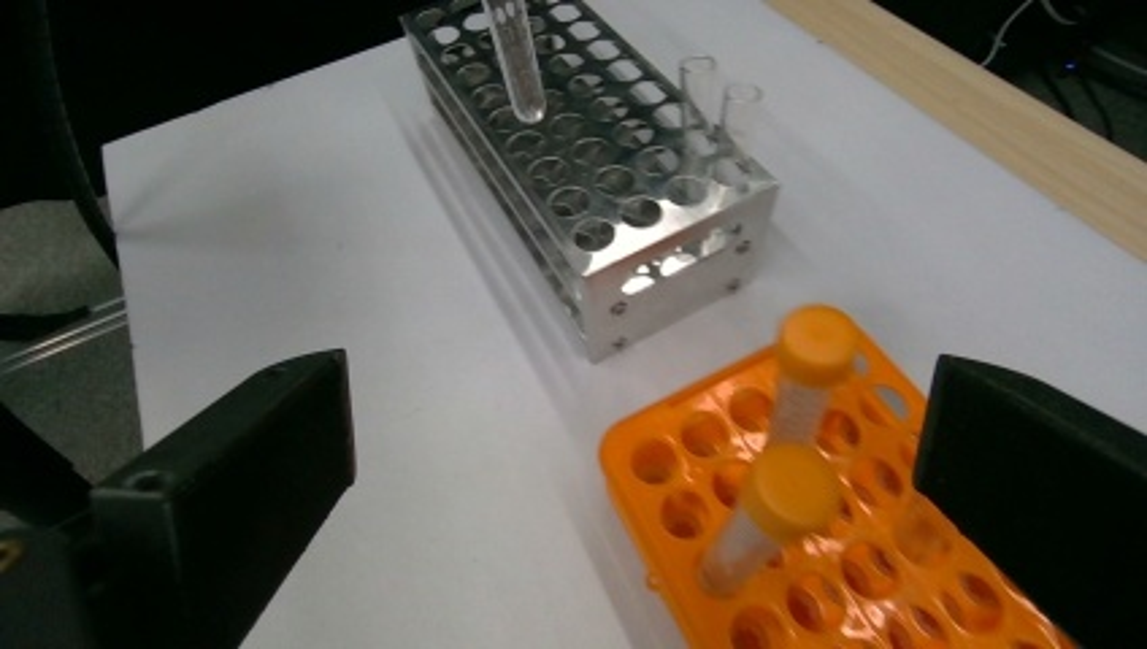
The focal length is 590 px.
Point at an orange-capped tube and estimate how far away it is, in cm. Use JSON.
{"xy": [818, 336], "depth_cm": 15.4}
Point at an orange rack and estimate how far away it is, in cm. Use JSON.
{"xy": [885, 582], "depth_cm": 19.6}
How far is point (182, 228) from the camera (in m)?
0.387
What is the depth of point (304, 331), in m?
0.333
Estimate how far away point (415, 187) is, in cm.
38.8
